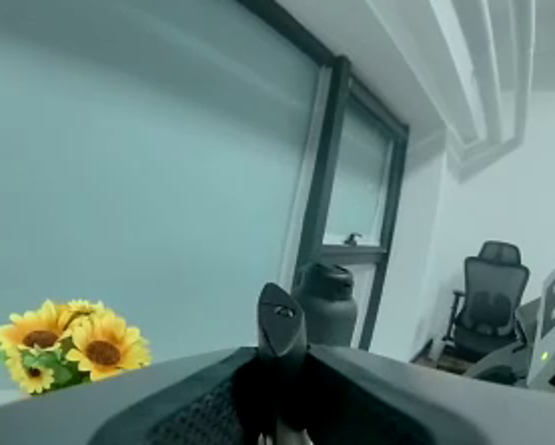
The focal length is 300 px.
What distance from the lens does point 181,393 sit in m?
0.074

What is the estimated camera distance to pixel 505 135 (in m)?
2.175

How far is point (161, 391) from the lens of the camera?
0.073 m

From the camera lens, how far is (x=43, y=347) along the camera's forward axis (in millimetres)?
240

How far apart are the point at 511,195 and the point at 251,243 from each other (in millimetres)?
2409

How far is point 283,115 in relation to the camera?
1.121 metres

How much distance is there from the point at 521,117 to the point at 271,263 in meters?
2.068

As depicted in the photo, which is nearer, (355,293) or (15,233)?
(15,233)

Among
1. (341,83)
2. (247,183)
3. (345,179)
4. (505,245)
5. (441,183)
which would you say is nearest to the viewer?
(247,183)

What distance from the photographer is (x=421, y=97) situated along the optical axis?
1411mm

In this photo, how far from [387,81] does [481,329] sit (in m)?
1.945

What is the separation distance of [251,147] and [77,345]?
872mm

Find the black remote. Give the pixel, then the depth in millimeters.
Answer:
(277, 371), 100 millimeters

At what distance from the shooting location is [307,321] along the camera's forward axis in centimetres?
51.3

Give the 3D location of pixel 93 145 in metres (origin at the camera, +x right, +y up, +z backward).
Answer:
(-0.445, 0.179, -0.651)

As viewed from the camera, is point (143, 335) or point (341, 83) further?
point (341, 83)

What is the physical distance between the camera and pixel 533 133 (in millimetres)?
2119

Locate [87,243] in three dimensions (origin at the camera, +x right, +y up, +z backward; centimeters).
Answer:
(-46.9, -5.9, -68.4)
